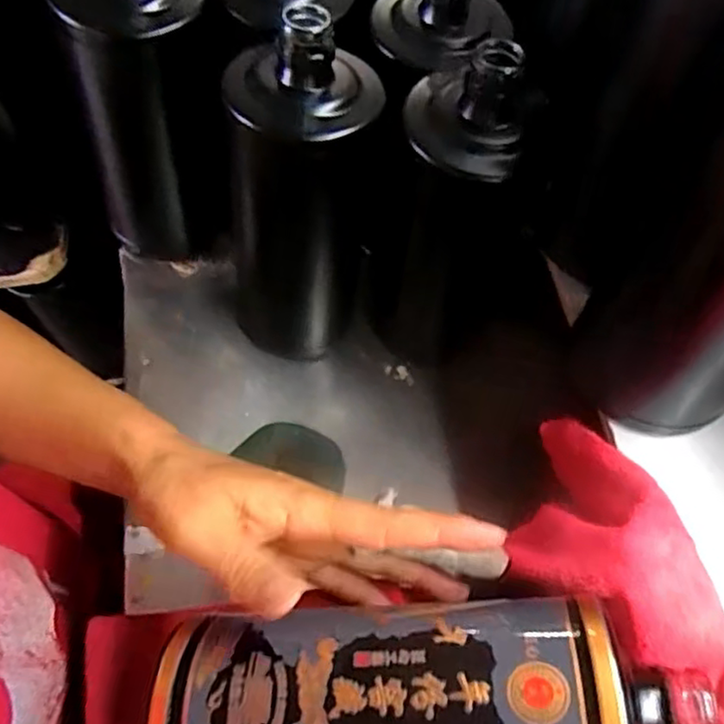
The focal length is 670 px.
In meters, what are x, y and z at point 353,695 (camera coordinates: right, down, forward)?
(-0.003, 0.114, 0.216)

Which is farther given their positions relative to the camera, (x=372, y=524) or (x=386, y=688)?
(x=372, y=524)

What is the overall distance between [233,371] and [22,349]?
131 millimetres

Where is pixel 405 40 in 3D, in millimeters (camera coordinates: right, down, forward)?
(23, -167, 372)

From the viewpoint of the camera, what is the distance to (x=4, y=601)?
28.3 cm

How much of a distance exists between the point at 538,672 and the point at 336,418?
247mm

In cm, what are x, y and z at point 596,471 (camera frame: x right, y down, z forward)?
(10.7, 5.1, 29.7)

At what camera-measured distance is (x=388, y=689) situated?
21.5 centimetres

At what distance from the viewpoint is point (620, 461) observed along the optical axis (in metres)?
0.29

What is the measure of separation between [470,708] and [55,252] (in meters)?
0.53

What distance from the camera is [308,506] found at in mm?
257

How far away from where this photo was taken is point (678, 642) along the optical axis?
0.23 meters

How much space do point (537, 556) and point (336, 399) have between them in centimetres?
19.3

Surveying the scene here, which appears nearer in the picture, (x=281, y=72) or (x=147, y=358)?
(x=281, y=72)

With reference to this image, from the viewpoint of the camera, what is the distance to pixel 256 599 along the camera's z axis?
22.0 centimetres

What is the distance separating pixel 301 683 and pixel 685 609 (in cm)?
14.1

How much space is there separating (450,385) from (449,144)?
17.1 centimetres

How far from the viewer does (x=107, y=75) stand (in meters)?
0.38

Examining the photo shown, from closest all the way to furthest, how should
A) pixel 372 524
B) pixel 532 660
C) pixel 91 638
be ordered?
pixel 532 660, pixel 372 524, pixel 91 638

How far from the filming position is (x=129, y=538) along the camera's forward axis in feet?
1.23

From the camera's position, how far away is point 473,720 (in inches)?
8.06

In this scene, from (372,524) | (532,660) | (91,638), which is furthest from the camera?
(91,638)

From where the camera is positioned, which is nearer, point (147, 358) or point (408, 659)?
point (408, 659)
